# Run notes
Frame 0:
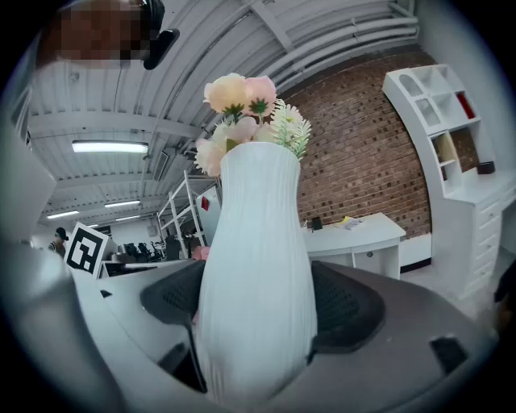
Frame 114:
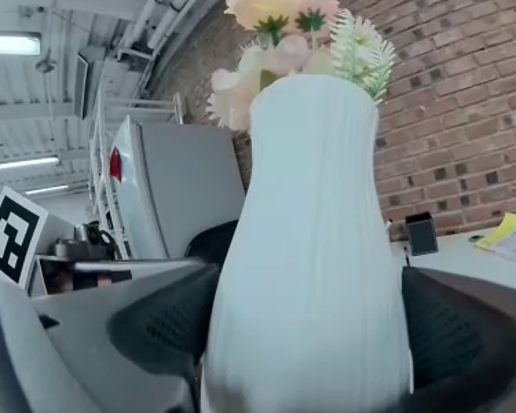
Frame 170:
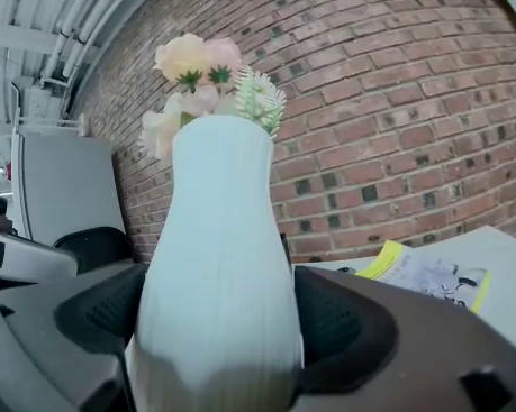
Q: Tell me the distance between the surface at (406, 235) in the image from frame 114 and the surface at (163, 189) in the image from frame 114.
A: 100.4 cm
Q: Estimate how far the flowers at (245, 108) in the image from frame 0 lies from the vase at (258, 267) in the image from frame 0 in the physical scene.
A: 12.0 cm
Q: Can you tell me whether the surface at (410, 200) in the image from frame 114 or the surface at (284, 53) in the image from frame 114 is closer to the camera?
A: the surface at (284, 53) in the image from frame 114
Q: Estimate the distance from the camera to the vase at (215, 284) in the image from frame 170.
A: 5.7 cm
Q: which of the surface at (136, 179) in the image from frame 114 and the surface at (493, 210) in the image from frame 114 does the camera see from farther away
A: the surface at (136, 179) in the image from frame 114
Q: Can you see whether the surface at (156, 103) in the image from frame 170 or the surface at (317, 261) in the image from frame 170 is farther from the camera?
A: the surface at (156, 103) in the image from frame 170
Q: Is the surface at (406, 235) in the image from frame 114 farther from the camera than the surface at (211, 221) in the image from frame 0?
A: no
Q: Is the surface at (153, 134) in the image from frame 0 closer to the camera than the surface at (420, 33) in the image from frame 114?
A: no
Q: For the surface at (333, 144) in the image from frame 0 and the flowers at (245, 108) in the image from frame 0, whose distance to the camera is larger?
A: the surface at (333, 144) in the image from frame 0
